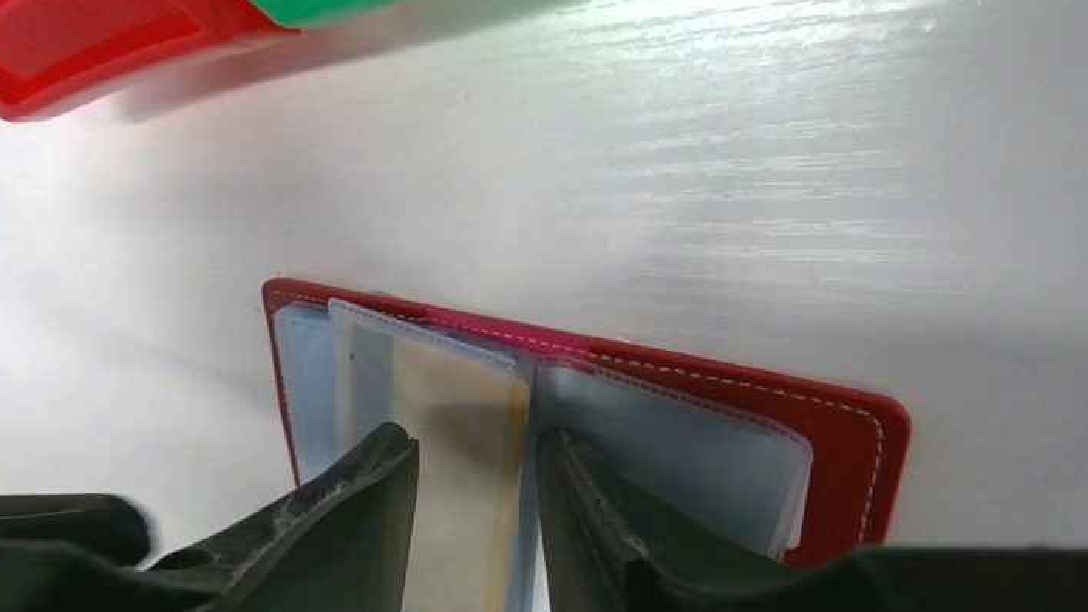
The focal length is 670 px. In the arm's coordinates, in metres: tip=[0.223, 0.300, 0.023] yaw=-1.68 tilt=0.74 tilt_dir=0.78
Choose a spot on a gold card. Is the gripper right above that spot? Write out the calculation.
Gold card: at (465, 456)
Going straight down, the gripper lands at: (496, 427)
Gap right in the image ≈ -0.008 m
Gap up in the image ≈ -0.011 m
Image right, in the arm's axes = (cos(yaw), sin(yaw)) = (cos(-1.68), sin(-1.68)) = (-0.109, -0.994)
Image up, in the arm's axes = (-sin(yaw), cos(yaw)) = (0.994, -0.109)
Move = gap right × image right + gap up × image up = -0.008 × (-0.109, -0.994) + (-0.011) × (0.994, -0.109) = (-0.010, 0.009) m
Target = tip + move = (0.223, 0.300) + (-0.010, 0.009) = (0.213, 0.309) m
Distance to move = √((-0.010)² + 0.009²) = 0.013 m
Lined up (within 0.02 m)? 0.013 < 0.02, so yes
